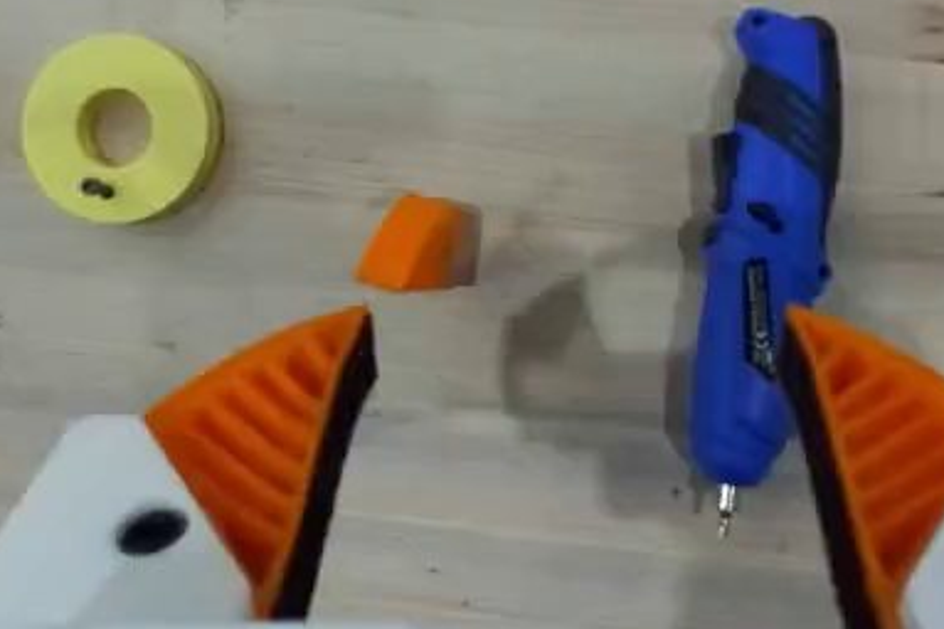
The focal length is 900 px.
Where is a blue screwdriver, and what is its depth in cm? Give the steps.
Position in the image: (777, 149)
Opposite edges: (746, 484), (789, 15)
Span in pixels = √((789 - 746)² + (484 - 15)²) = 471 px
Real span ≈ 19.6 cm
Distance = focal length · real span / span in pixels = 900 · 19.6 / 471 = 37.5 cm
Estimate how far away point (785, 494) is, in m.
0.41
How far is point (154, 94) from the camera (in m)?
0.41
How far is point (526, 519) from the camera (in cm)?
41.8
